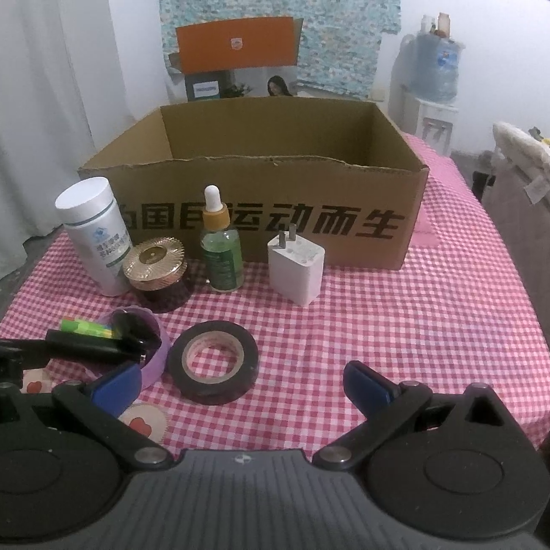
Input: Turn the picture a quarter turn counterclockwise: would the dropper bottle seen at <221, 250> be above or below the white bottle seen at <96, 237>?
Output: above
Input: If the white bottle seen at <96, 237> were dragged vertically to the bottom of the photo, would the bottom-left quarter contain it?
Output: yes
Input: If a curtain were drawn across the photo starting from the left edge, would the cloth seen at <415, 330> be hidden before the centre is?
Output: no
